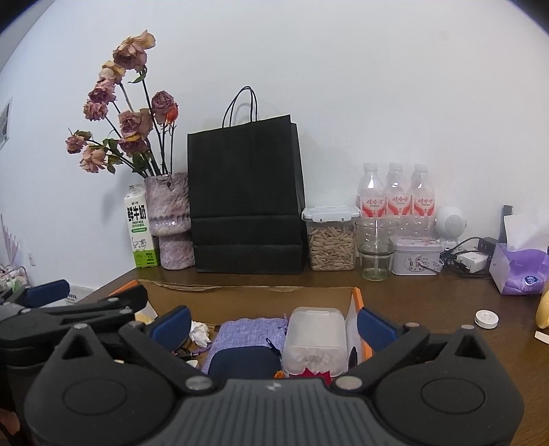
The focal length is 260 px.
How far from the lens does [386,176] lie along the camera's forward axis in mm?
532

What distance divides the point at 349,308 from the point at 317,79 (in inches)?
20.77

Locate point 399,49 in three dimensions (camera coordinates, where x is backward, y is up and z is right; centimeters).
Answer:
(-43.6, 49.5, 31.0)

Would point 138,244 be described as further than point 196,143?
Yes

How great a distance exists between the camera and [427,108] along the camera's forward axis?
469 millimetres

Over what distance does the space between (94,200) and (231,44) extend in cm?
71.7

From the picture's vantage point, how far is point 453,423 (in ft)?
0.112

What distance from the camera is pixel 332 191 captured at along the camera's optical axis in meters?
0.585

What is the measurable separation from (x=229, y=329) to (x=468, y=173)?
0.639m

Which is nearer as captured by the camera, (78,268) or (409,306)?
(409,306)

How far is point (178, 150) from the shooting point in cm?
64.0

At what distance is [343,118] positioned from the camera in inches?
20.84

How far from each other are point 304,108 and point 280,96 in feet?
0.229

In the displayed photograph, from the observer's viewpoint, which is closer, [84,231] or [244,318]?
[244,318]

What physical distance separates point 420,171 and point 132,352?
1.991ft

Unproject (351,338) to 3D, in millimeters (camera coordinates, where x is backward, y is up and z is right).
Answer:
(-243, -94, 79)

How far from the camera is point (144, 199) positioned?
1.990 ft

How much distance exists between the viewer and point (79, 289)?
92.5 centimetres

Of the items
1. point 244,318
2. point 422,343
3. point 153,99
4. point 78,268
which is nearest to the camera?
point 422,343

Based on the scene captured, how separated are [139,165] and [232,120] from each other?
0.850 ft

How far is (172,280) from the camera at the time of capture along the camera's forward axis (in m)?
0.555

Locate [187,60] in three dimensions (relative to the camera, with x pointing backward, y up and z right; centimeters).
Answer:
(-55.7, 54.0, -25.1)

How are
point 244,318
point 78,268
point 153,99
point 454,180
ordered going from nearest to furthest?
1. point 244,318
2. point 153,99
3. point 454,180
4. point 78,268
